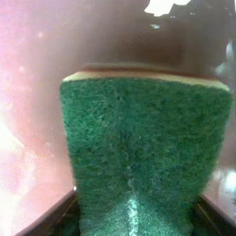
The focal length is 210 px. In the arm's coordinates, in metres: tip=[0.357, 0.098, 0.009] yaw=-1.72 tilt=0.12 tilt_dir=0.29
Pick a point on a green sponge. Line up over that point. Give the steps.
Green sponge: at (146, 144)
Going straight down, the gripper lands at: (134, 195)
Gap right in the picture ≈ 0.005 m
Gap up in the picture ≈ 0.032 m
Picture right, in the arm's axes = (cos(yaw), sin(yaw)) = (cos(-1.72), sin(-1.72)) = (-0.149, -0.989)
Picture up, in the arm's axes = (-sin(yaw), cos(yaw)) = (0.989, -0.149)
Move = gap right × picture right + gap up × picture up = 0.005 × (-0.149, -0.989) + 0.032 × (0.989, -0.149) = (0.031, -0.010) m
Goal = tip + move = (0.357, 0.098) + (0.031, -0.010) = (0.388, 0.088) m
Distance to move = √(0.031² + (-0.010)²) = 0.033 m
Lined up already (within 0.02 m)? 0.033 ≥ 0.02, so no
